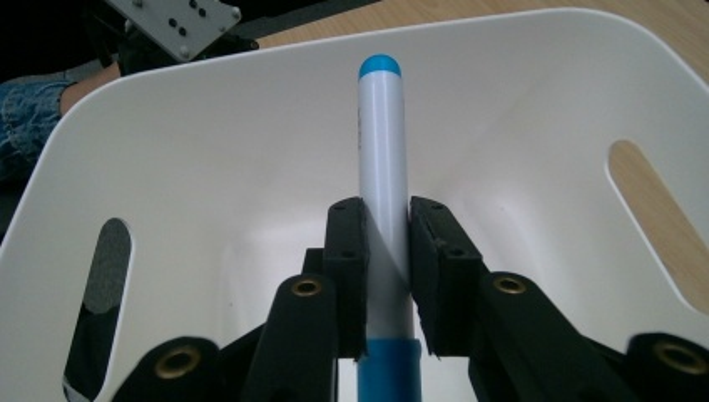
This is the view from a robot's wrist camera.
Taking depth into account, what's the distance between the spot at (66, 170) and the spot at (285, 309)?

14.5 cm.

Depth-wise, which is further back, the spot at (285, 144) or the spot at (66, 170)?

The spot at (285, 144).

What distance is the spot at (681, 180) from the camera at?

14.3 cm.

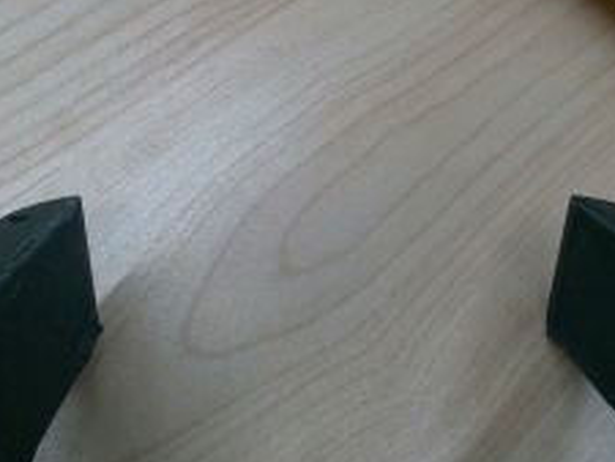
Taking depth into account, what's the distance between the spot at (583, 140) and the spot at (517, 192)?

2.1 cm.

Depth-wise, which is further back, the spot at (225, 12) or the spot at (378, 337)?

The spot at (225, 12).

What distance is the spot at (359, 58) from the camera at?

13.3 cm.

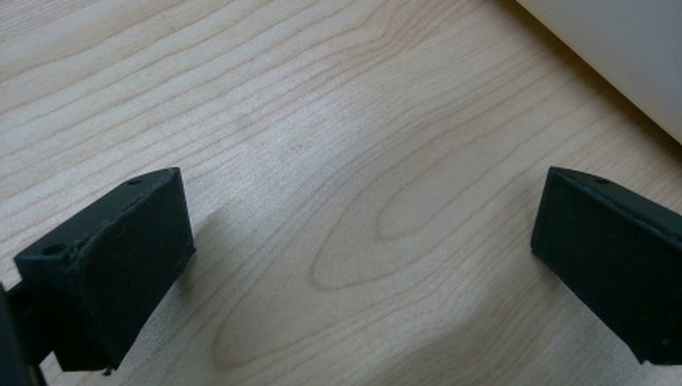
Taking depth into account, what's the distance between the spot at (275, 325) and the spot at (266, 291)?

0.9 cm.

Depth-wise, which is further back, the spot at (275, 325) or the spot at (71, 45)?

The spot at (71, 45).

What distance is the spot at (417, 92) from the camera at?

11.9 cm.

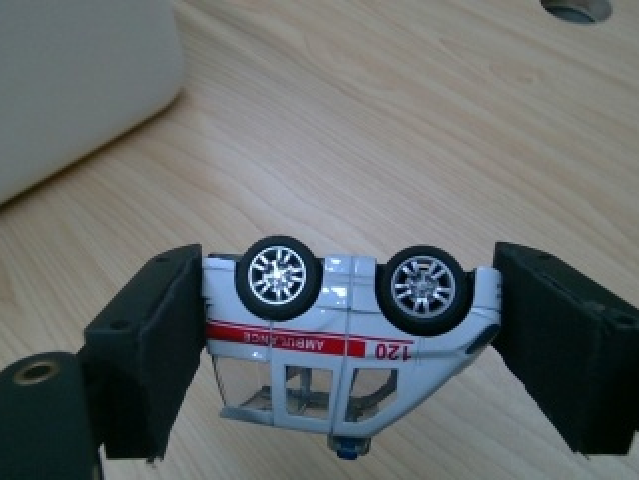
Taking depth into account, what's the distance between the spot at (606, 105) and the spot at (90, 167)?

30.2 cm.

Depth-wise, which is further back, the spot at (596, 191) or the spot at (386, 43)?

The spot at (386, 43).

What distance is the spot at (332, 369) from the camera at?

9.0 cm.

